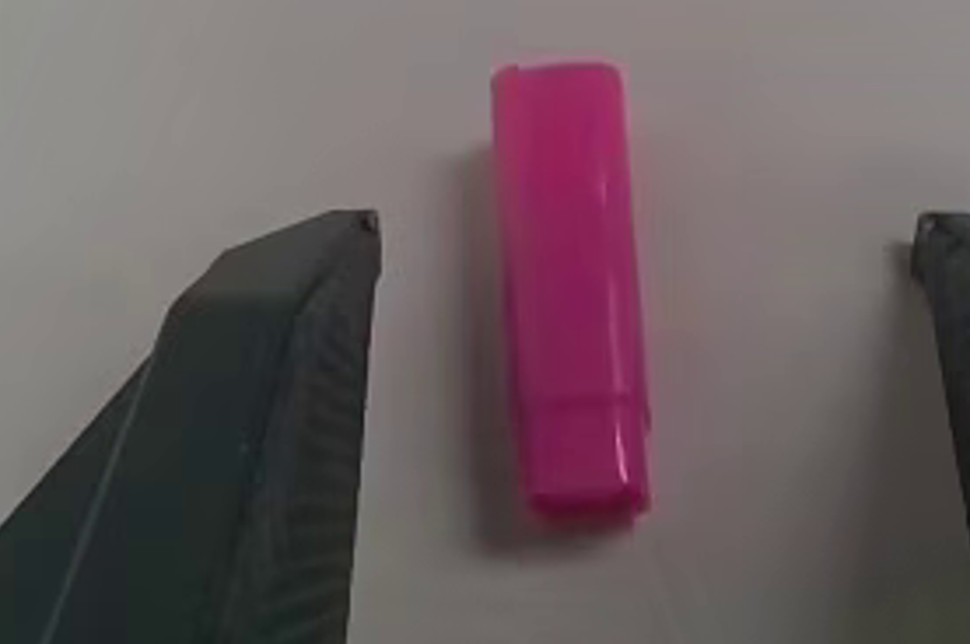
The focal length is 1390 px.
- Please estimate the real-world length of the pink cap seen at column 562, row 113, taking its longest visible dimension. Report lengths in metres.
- Somewhere around 0.034 metres.
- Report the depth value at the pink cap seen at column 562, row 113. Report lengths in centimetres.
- The depth is 10.7 centimetres.
